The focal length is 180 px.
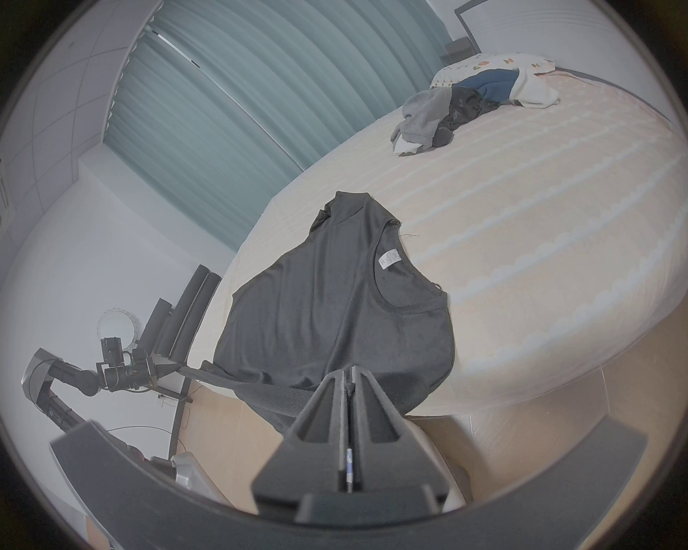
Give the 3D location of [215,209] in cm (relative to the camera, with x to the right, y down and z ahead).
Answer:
(-166.0, -85.2, 202.7)

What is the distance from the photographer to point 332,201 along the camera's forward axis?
52.9cm

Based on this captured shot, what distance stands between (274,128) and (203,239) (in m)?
1.720

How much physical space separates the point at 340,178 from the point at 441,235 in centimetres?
53.7

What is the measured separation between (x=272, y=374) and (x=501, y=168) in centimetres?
52.2

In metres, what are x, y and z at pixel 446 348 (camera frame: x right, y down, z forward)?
(0.099, 0.071, 0.159)

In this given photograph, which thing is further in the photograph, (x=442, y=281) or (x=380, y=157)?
(x=380, y=157)

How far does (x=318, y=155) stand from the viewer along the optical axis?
150.9cm

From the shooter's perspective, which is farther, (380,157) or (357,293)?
(380,157)

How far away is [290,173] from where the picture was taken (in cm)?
167.0

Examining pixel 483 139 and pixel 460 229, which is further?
pixel 483 139

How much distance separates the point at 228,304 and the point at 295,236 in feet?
1.265

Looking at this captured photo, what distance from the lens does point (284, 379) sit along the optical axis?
26.7cm

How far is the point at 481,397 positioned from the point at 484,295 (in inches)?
4.11

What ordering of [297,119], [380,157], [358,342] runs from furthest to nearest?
[297,119] > [380,157] > [358,342]

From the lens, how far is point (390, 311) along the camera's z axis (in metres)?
0.215

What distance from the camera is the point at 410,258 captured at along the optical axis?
256 mm

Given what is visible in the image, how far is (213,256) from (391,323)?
2.728 m

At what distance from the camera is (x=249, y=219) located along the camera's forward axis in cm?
217.1

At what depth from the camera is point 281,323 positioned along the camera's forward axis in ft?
1.161

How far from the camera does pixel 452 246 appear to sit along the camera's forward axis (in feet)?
0.725

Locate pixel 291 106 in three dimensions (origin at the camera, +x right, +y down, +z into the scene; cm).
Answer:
(-44.3, -142.1, 119.4)

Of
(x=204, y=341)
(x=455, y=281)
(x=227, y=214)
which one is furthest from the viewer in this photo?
(x=227, y=214)
